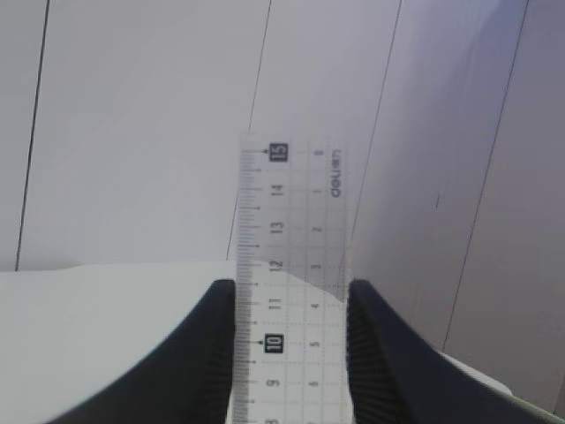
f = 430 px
sensor-to-spot at <98, 246> distance	0.792 m
line length the spot at <463, 132> to the ruler seen at <290, 203>	1.440 m
Euclidean distance the spot at <120, 196> to the spot at <87, 328>	0.302 m
distance from camera to the ruler seen at <290, 203>	0.115 m
the spot at <463, 132> distance from lens	1.416 m
the spot at <79, 316> depth estimate	0.579 m
